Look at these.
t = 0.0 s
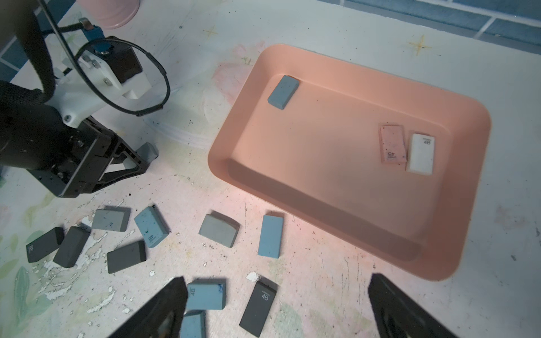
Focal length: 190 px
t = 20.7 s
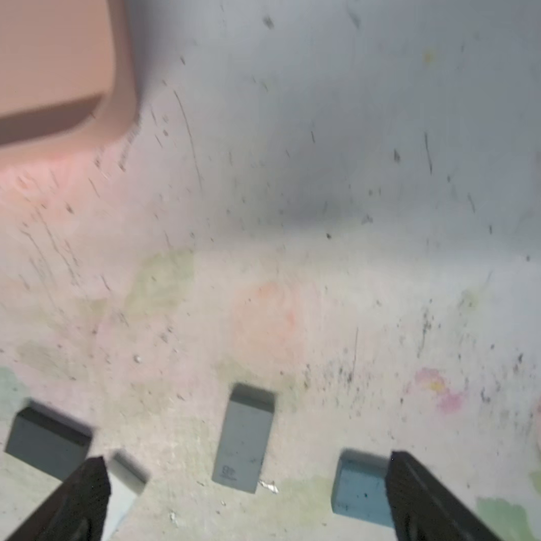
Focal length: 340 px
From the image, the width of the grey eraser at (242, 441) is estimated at 2.5 cm.
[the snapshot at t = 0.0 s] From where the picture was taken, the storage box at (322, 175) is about 24.6 cm away.
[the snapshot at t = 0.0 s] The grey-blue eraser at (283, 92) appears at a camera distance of 27.4 cm.
